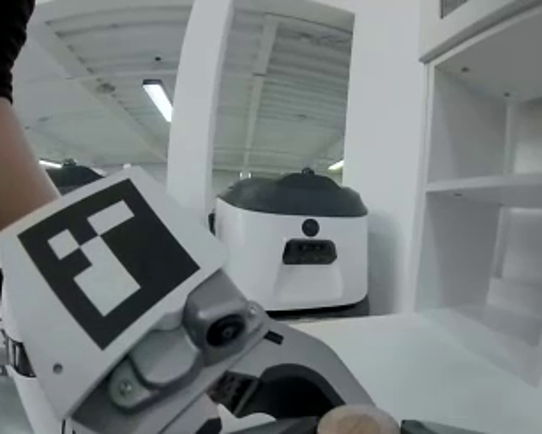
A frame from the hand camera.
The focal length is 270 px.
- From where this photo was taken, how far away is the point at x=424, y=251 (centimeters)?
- 43.1cm
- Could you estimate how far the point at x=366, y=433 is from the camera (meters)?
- 0.069m
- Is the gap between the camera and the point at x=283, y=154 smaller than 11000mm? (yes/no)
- Yes
